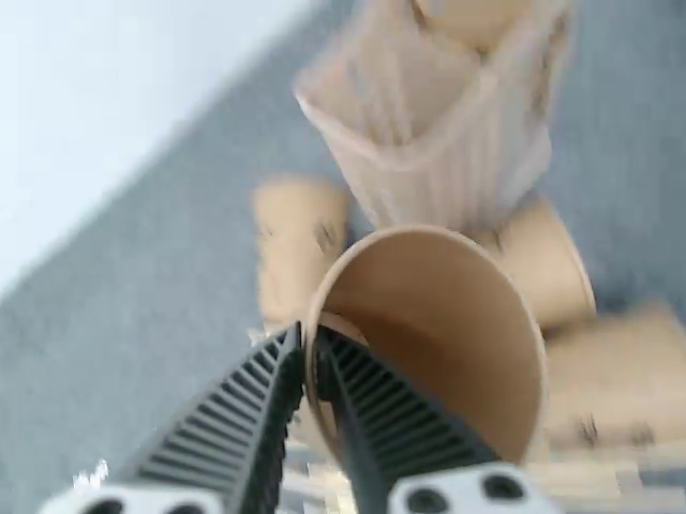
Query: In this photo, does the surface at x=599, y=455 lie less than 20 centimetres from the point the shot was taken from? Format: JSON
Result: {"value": false}
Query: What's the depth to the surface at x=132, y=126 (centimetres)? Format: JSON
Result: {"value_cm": 44.6}
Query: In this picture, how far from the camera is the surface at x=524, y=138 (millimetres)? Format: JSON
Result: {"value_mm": 318}
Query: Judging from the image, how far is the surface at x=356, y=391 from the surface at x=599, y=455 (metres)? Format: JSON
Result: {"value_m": 0.238}
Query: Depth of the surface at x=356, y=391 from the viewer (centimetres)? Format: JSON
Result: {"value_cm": 10.2}
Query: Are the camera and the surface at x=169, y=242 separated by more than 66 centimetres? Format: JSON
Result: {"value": false}
